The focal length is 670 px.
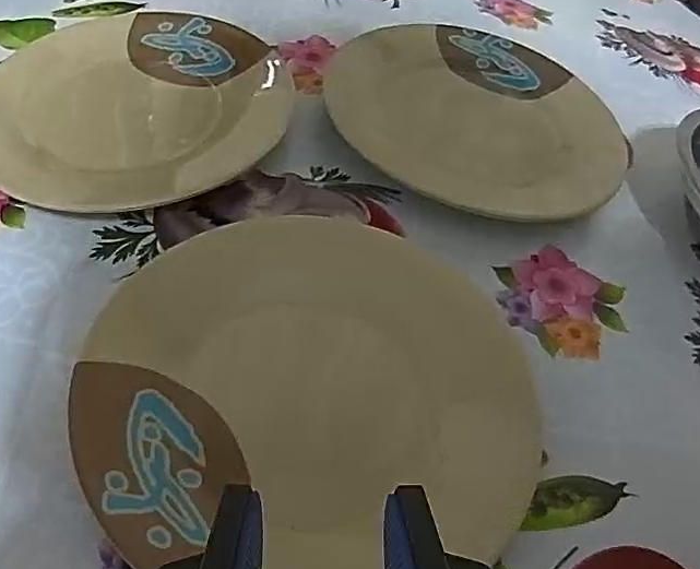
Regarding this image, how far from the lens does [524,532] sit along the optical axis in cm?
19.7

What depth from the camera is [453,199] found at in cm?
26.1

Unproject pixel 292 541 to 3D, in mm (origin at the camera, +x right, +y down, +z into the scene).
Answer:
(-16, 73, 181)

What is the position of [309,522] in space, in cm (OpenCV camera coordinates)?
(-1.1, 6.9, 18.6)

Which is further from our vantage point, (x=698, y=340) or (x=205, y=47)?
(x=205, y=47)

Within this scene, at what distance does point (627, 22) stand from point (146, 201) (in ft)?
1.293

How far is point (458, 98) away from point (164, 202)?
6.34 inches

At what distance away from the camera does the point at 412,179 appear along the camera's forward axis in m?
0.264

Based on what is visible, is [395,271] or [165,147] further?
[165,147]

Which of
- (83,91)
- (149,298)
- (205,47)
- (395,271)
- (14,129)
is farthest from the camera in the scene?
(205,47)

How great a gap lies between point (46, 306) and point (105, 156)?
7.4 centimetres

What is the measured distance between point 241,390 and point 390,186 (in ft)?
0.389

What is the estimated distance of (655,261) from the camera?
0.285m

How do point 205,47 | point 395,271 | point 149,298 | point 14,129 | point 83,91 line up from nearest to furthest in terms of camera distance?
1. point 149,298
2. point 395,271
3. point 14,129
4. point 83,91
5. point 205,47

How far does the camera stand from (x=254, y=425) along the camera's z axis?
204mm

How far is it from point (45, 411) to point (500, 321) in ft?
0.514

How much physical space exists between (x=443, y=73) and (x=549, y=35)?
0.120 m

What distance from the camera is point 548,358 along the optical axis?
0.790 feet

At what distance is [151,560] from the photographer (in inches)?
6.48

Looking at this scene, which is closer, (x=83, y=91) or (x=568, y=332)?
(x=568, y=332)

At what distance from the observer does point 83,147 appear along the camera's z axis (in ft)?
0.876

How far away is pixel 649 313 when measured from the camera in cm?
26.3

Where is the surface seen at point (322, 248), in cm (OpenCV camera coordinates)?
(-1.0, -1.3, 24.3)
